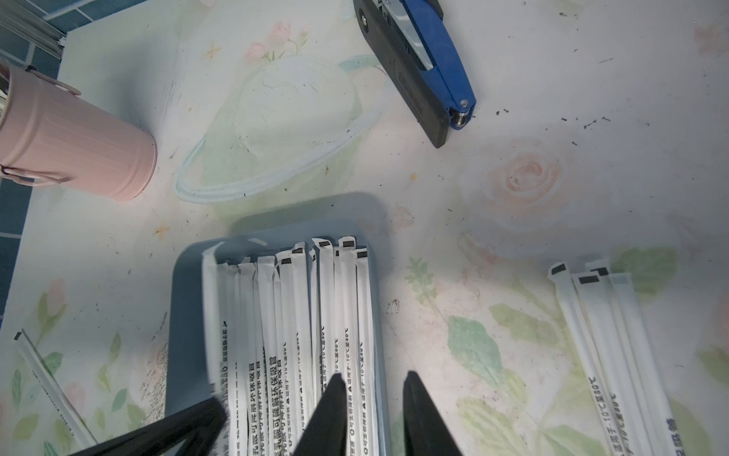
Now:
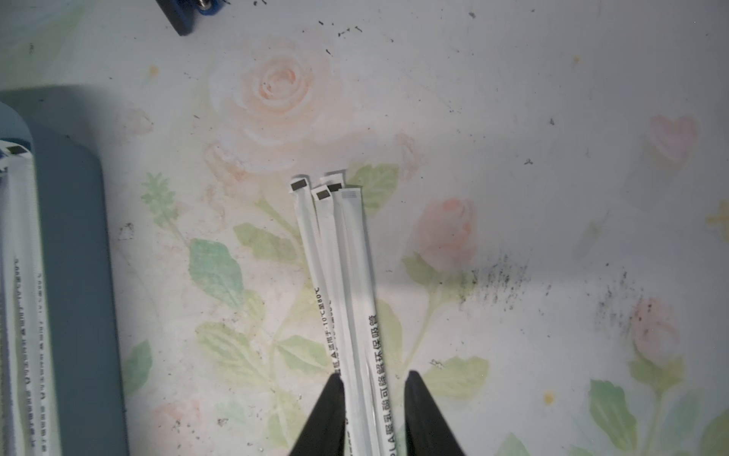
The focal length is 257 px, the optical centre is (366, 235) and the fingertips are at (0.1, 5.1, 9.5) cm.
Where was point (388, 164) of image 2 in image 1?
[661, 247]
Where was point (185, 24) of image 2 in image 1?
[442, 139]
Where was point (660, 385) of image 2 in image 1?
out of view
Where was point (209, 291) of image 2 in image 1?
[468, 366]
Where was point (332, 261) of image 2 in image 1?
[610, 351]
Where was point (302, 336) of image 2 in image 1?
[573, 427]
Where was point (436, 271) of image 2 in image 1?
out of view
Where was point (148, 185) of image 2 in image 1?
[410, 268]
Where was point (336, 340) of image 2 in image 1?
[628, 442]
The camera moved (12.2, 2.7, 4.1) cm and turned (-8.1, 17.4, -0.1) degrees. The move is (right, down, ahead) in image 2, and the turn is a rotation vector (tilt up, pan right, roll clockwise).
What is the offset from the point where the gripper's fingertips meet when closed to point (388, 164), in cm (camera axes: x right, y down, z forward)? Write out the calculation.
Same point in image 1: (661, 247)
Lens distortion: small
With the camera's turn undone = (661, 247) rotated by (8.1, -17.4, 0.1) degrees = (524, 212)
Disparity in x = 524 - 388 = 136 px
Pixels from centre = 524 - 366 = 158 px
Depth = (focal length × move right - pixels from centre × move ahead) / disparity = (257 × 12.2 - 158 × 4.1) / 136 = (3135.4 - 647.8) / 136 = 2487.6 / 136 = 18.3 cm
Right of the camera ≈ 1.6 cm
Down from the camera ≈ -4.7 cm
From the fingertips = (right, down, depth) - fingertips = (1.6, -4.7, 18.3) - (0.1, 5.1, 9.5) = (1.5, -9.8, 8.8) cm
Would closing now pinch that exact spot? no
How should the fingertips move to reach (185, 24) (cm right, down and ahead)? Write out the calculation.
Same point in image 1: (442, 139)
Lens distortion: small
With the camera's turn undone = (442, 139) rotated by (8.1, -17.4, 0.1) degrees = (364, 100)
Disparity in x = 364 - 185 = 179 px
Pixels from centre = 364 - 366 = -2 px
Depth = (focal length × move right - pixels from centre × move ahead) / disparity = (257 × 12.2 - (-2) × 4.1) / 179 = (3135.4 - (-8.2)) / 179 = 3143.6 / 179 = 17.6 cm
Right of the camera ≈ -12.5 cm
Down from the camera ≈ -13.5 cm
From the fingertips = (right, down, depth) - fingertips = (-12.5, -13.5, 17.6) - (0.1, 5.1, 9.5) = (-12.6, -18.6, 8.1) cm
Would closing now pinch that exact spot? no
